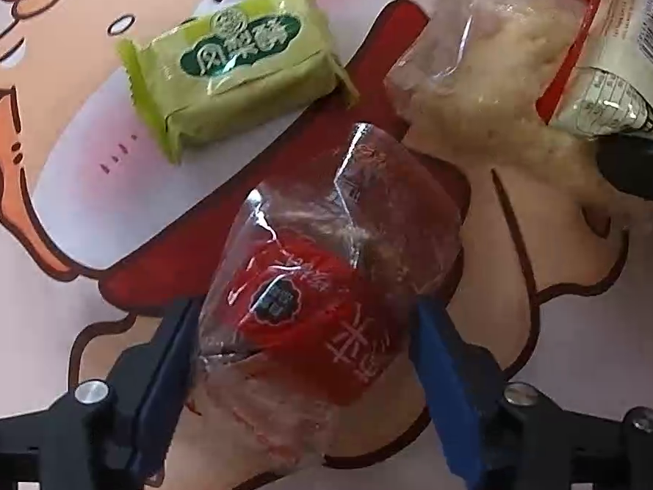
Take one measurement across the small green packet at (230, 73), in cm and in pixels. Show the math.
Physical size ≈ 6.2 cm
Edge pixels: (135, 106), (331, 39)
Size in pixels = sqrt((331 - 135)^2 + (106 - 39)^2) = 207 px
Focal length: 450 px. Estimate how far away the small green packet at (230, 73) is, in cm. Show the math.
Depth = focal length * physical size / size in pixels = 450 * 6.2 / 207 = 13.5 cm
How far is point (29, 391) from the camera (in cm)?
11.6
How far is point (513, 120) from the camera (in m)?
0.118
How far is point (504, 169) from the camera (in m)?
0.138
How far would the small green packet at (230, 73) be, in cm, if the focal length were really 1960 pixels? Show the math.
Depth = focal length * physical size / size in pixels = 1960 * 6.2 / 207 = 58.7 cm
